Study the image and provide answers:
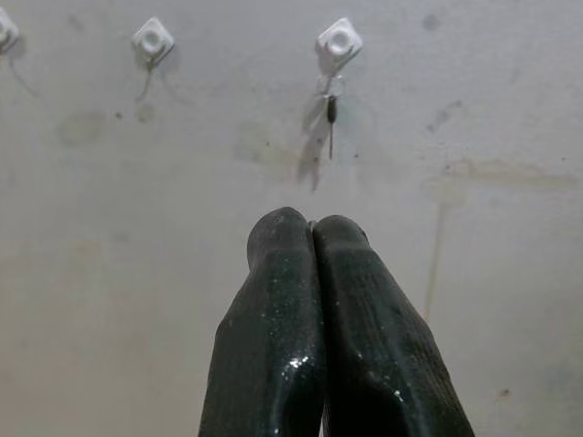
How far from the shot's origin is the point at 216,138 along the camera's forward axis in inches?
22.25

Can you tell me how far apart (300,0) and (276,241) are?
49.5cm

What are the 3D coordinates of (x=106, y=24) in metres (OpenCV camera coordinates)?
(-0.239, -0.250, 0.531)

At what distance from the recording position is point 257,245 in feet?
0.278

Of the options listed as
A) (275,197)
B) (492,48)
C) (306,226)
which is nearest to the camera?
(306,226)

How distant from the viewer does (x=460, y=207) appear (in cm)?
56.0

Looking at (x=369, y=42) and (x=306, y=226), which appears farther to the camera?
(x=369, y=42)

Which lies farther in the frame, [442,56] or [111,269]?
[111,269]

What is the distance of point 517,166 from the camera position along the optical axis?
53.3 cm

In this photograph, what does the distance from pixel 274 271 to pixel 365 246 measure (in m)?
0.020

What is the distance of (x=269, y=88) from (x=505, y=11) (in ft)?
0.928

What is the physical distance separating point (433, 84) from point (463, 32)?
2.52 inches

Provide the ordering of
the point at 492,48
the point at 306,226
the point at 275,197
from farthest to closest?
the point at 275,197, the point at 492,48, the point at 306,226

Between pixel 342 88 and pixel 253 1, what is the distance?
0.150m

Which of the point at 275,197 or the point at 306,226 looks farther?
the point at 275,197

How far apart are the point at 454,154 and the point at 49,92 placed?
55.0 centimetres

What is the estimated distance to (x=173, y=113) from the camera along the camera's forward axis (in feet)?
1.839

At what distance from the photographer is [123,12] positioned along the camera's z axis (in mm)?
524

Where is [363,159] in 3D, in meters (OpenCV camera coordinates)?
(0.093, -0.077, 0.553)

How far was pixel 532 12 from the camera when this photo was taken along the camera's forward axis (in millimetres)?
474

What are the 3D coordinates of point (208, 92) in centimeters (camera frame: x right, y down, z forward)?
(-11.0, -16.6, 54.6)

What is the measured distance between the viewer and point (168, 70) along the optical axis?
542 mm

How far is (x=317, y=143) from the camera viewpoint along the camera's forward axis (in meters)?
0.553
